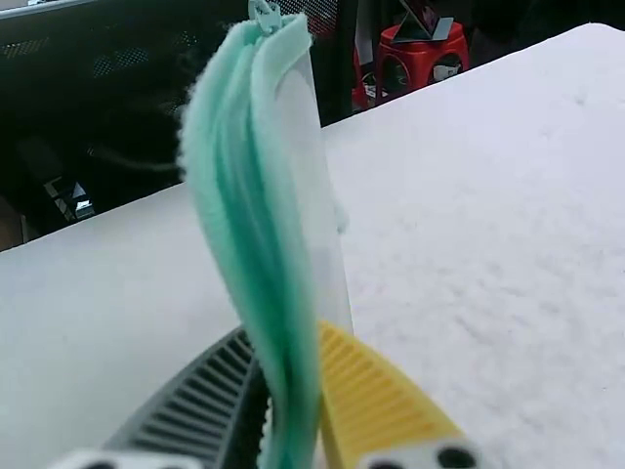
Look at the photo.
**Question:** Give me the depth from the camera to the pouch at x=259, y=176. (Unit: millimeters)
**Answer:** 112

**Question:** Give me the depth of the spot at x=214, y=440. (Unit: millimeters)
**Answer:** 87

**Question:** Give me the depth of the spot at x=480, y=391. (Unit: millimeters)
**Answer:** 255

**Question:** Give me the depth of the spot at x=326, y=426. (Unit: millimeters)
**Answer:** 101

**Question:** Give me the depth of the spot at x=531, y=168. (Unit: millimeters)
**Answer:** 390

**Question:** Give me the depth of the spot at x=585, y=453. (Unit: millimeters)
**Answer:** 221

